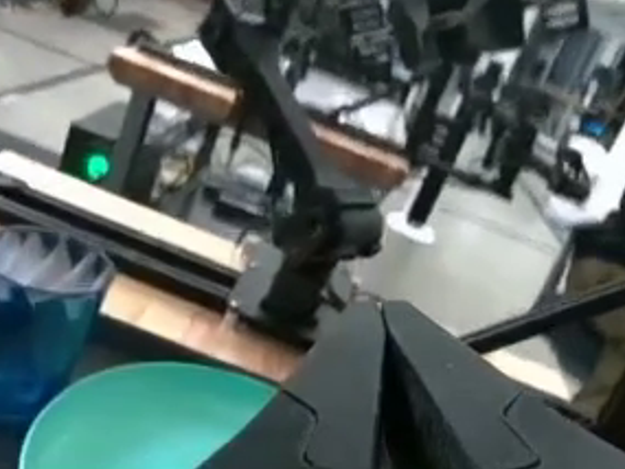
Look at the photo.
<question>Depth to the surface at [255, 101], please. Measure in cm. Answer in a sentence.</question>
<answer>From the lens, the surface at [255, 101] is about 77.2 centimetres away.</answer>
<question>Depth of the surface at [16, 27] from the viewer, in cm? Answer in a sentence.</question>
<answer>The surface at [16, 27] appears at a camera distance of 486.7 centimetres.</answer>
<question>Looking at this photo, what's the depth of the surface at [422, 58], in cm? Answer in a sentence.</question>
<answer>The distance between the camera and the surface at [422, 58] comes out to 52.2 centimetres.</answer>
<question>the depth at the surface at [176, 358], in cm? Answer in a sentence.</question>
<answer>The distance between the camera and the surface at [176, 358] comes out to 61.7 centimetres.</answer>
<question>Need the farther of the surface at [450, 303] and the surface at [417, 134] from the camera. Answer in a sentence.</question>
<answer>In terms of distance to the camera, between the surface at [450, 303] and the surface at [417, 134] the larger belongs to the surface at [450, 303].</answer>
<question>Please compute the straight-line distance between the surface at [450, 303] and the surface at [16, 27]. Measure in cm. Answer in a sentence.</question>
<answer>The actual distance between the surface at [450, 303] and the surface at [16, 27] is close to 357.3 centimetres.</answer>
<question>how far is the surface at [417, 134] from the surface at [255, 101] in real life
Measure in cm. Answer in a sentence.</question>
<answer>From the surface at [255, 101] to the surface at [417, 134] it is 129.7 centimetres.</answer>
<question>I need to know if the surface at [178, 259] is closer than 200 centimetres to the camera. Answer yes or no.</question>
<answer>yes</answer>
